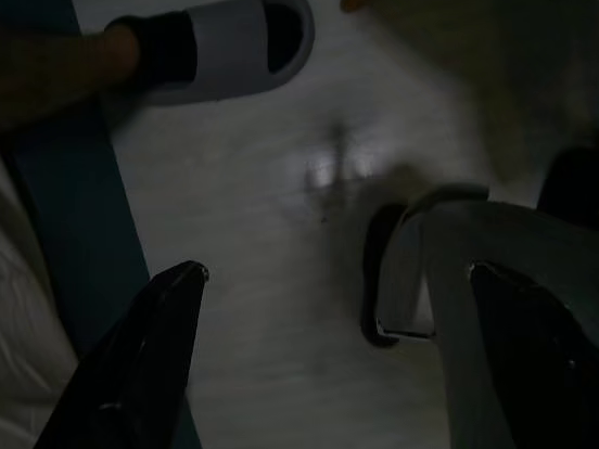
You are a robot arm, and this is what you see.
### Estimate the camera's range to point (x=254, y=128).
23.3 inches.

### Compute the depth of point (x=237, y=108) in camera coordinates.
23.3 inches.

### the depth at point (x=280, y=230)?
23.8 inches.

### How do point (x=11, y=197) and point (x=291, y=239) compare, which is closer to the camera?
Point (x=11, y=197).

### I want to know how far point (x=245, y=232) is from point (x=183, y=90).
7.9 inches.

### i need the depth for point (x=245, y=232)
24.2 inches.

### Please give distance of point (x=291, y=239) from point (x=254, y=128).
6.1 inches.

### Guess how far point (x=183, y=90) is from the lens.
21.1 inches.

